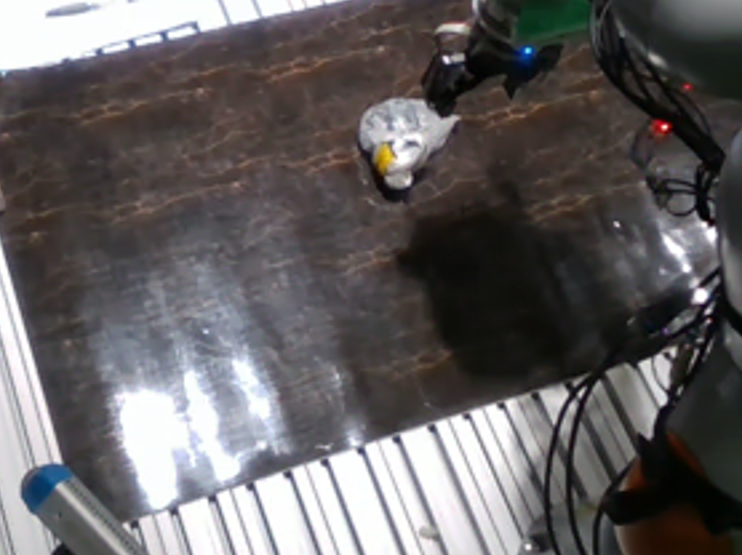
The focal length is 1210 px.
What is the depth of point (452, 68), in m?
1.23
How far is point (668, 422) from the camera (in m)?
0.96
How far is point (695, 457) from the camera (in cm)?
92.4
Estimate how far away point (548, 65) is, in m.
1.30
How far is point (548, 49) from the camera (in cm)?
127.3
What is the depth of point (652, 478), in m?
0.96
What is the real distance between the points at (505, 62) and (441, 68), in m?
0.07
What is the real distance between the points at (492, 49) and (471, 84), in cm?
6.7
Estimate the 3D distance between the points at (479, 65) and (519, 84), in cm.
10.0
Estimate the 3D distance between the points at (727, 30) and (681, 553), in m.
0.40
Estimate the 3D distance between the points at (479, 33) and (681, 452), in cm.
47.6
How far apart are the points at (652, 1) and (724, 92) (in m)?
0.08
